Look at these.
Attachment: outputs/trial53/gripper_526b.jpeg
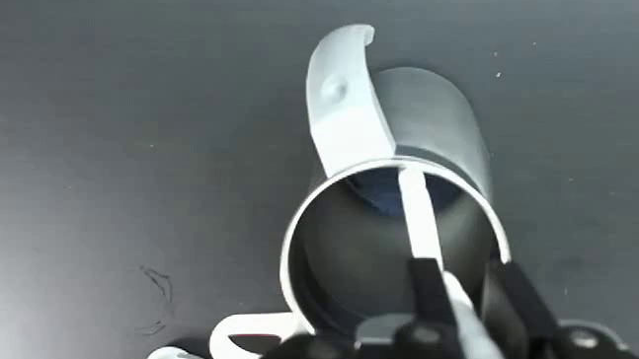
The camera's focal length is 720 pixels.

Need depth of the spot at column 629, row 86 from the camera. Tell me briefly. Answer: 45.5 cm.
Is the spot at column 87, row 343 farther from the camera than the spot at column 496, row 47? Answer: Yes
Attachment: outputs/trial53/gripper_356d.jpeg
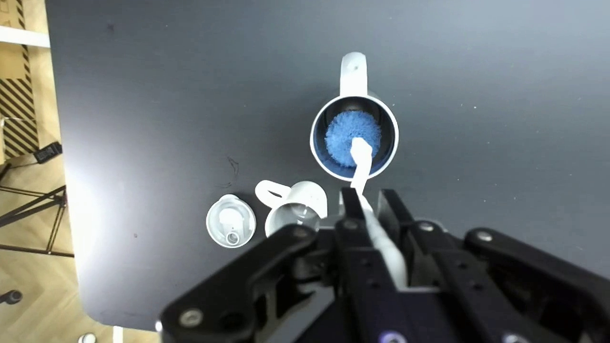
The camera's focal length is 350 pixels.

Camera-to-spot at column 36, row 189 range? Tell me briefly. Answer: 151.1 cm from the camera.
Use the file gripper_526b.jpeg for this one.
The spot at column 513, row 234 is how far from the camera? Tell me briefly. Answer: I'd estimate 49.0 cm.
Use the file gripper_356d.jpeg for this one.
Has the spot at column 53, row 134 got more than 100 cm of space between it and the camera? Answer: Yes
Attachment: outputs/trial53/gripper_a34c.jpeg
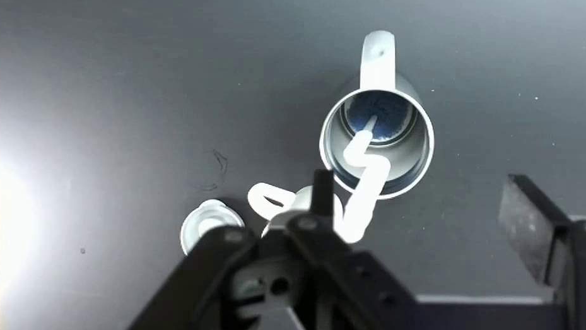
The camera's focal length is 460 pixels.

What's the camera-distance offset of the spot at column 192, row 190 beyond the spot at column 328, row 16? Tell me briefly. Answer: I'd say 8.5 cm.
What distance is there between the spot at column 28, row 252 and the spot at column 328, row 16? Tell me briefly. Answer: It comes to 53.0 cm.
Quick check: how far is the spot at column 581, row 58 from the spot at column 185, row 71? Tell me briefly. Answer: Somewhere around 47.2 cm.
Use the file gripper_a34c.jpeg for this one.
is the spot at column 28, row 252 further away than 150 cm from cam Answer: No
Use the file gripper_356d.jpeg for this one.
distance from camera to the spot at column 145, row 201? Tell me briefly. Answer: Approximately 63.5 cm.
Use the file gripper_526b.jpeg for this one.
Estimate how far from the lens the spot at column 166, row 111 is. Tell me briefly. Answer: Maybe 49.7 cm.
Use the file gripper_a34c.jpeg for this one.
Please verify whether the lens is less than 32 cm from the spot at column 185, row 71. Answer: No
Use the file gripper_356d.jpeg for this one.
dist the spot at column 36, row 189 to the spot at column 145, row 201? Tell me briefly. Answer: roughly 123.7 cm
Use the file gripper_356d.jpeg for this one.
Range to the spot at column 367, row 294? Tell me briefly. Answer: 8.4 cm, roughly.
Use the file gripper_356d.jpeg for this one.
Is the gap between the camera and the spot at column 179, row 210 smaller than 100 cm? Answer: Yes
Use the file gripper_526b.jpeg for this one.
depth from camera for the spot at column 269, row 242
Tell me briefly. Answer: 51.3 cm from the camera.
